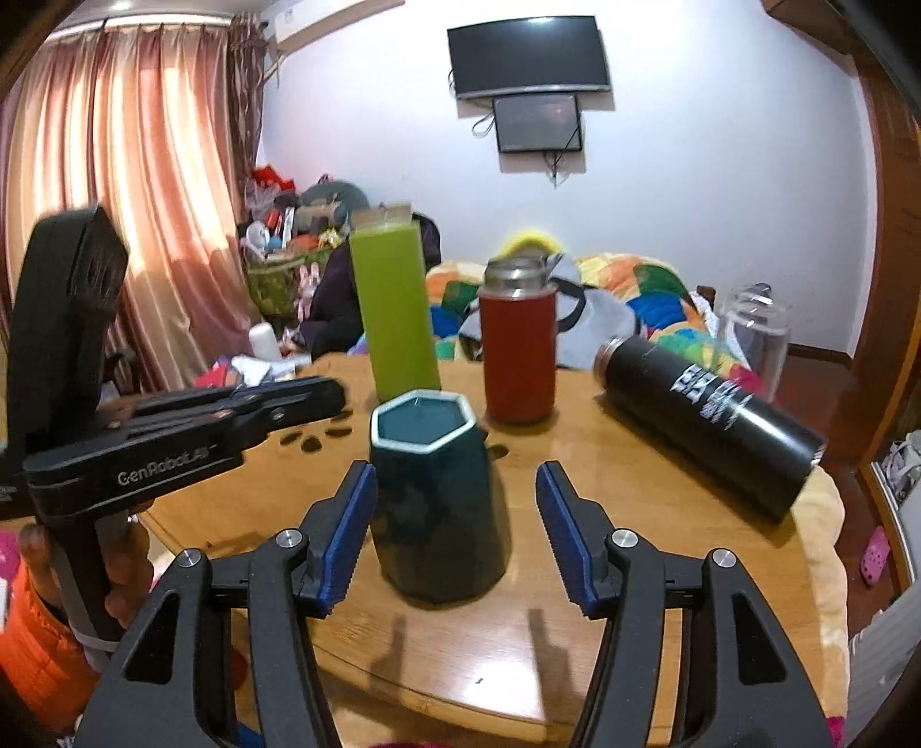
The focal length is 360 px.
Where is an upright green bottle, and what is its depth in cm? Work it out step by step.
Location: (397, 311)
Endpoints: (360, 308), (427, 297)
Span in pixels = √((427 - 360)² + (308 - 297)²) = 68 px
Physical span ≈ 6.1 cm
Distance = focal length · physical span / span in pixels = 360 · 6.1 / 68 = 32.3 cm
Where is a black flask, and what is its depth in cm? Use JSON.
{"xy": [714, 413], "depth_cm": 18.7}
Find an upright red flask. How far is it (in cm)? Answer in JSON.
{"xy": [518, 357], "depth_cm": 26.2}
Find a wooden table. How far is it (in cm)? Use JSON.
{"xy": [562, 661], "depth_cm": 11.8}
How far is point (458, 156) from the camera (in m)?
1.552
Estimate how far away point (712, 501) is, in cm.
18.3
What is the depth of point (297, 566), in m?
0.067
